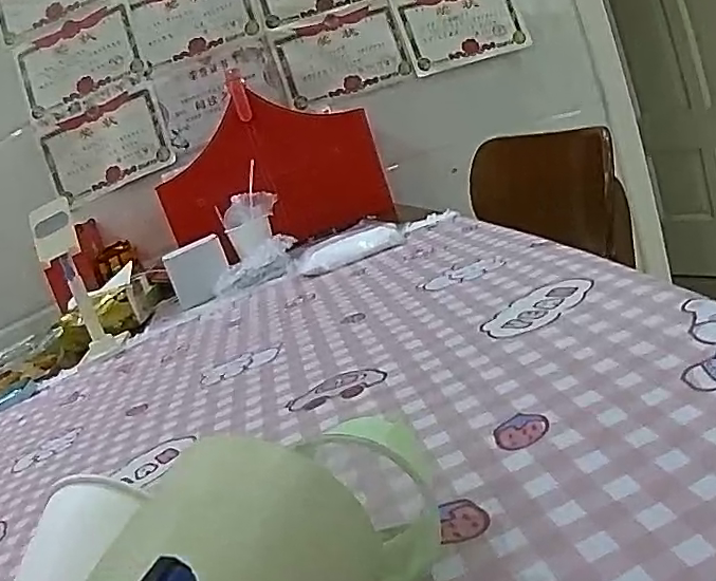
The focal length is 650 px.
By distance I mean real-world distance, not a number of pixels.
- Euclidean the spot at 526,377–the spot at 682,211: 7.4 feet.
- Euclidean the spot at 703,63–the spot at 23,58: 6.7 feet.
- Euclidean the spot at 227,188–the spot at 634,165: 3.2 feet.
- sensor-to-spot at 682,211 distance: 7.4 feet.
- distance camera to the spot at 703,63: 6.4 feet.
